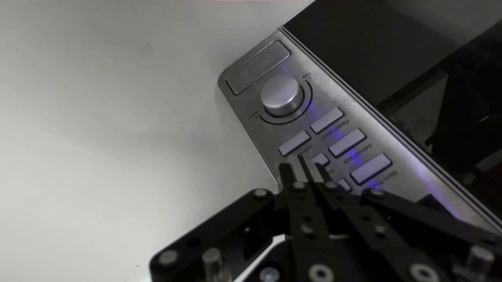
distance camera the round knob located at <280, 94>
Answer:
It's roughly 200 mm from the lens.
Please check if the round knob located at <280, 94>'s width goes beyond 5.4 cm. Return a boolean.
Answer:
false
